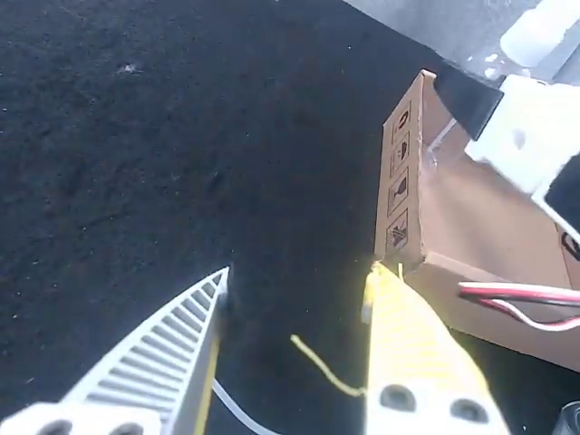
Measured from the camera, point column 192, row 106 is 11 inches away.
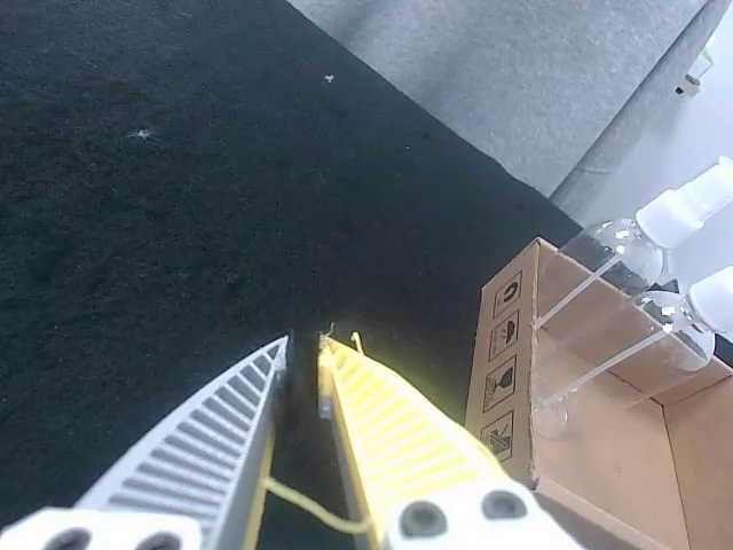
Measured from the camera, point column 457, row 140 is 17 inches away.
